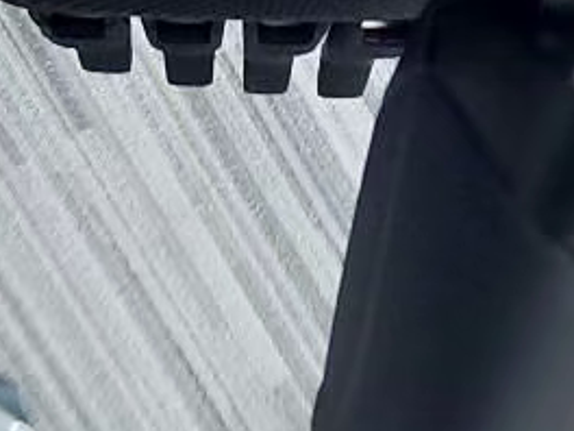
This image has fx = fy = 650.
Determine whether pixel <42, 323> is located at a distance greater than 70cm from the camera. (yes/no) No
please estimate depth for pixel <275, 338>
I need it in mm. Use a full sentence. Pixel <275, 338> sits 673mm from the camera.
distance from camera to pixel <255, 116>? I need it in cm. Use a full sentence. From the viewpoint of this photo, pixel <255, 116> is 70.1cm away.
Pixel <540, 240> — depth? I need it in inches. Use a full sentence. Pixel <540, 240> is at a depth of 1.7in.
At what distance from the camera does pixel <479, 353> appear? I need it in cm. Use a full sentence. Pixel <479, 353> has a depth from the camera of 4.8cm.
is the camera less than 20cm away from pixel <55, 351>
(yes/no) No
